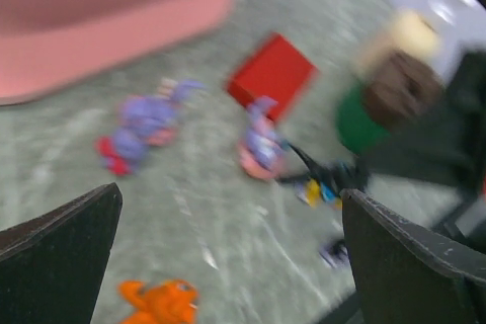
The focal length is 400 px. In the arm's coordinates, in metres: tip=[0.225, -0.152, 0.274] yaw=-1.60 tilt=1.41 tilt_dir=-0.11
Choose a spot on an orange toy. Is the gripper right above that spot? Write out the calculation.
Orange toy: at (163, 307)
Where the gripper would land: (115, 290)
Error right in the image ≈ 0.037 m
Error up in the image ≈ -0.014 m
Image right, in the arm's axes = (cos(yaw), sin(yaw)) = (cos(-1.60), sin(-1.60)) = (-0.029, -1.000)
Image up, in the arm's axes = (-sin(yaw), cos(yaw)) = (1.000, -0.029)
Move = error right × image right + error up × image up = 0.037 × (-0.029, -1.000) + (-0.014) × (1.000, -0.029) = (-0.015, -0.037) m
Target = tip + move = (0.225, -0.152) + (-0.015, -0.037) = (0.210, -0.189) m
Distance to move = √((-0.015)² + (-0.037)²) = 0.040 m
Lined up (within 0.02 m)? 0.040 ≥ 0.02, so no
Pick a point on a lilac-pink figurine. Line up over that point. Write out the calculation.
Lilac-pink figurine: at (148, 117)
Where the gripper would land: (115, 290)
Error right in the image ≈ 0.001 m
Error up in the image ≈ 0.163 m
Image right, in the arm's axes = (cos(yaw), sin(yaw)) = (cos(-1.60), sin(-1.60)) = (-0.029, -1.000)
Image up, in the arm's axes = (-sin(yaw), cos(yaw)) = (1.000, -0.029)
Move = error right × image right + error up × image up = 0.001 × (-0.029, -1.000) + 0.163 × (1.000, -0.029) = (0.163, -0.006) m
Target = tip + move = (0.225, -0.152) + (0.163, -0.006) = (0.388, -0.158) m
Distance to move = √(0.163² + (-0.006)²) = 0.163 m
Lined up before moving (within 0.02 m)? 0.163 ≥ 0.02, so no
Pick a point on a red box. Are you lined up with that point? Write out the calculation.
Red box: at (276, 72)
Where the gripper would land: (115, 290)
Error right in the image ≈ 0.160 m
Error up in the image ≈ 0.291 m
Image right, in the arm's axes = (cos(yaw), sin(yaw)) = (cos(-1.60), sin(-1.60)) = (-0.029, -1.000)
Image up, in the arm's axes = (-sin(yaw), cos(yaw)) = (1.000, -0.029)
Move = error right × image right + error up × image up = 0.160 × (-0.029, -1.000) + 0.291 × (1.000, -0.029) = (0.286, -0.168) m
Target = tip + move = (0.225, -0.152) + (0.286, -0.168) = (0.511, -0.320) m
Distance to move = √(0.286² + (-0.168)²) = 0.332 m
Lined up (within 0.02 m)? 0.332 ≥ 0.02, so no
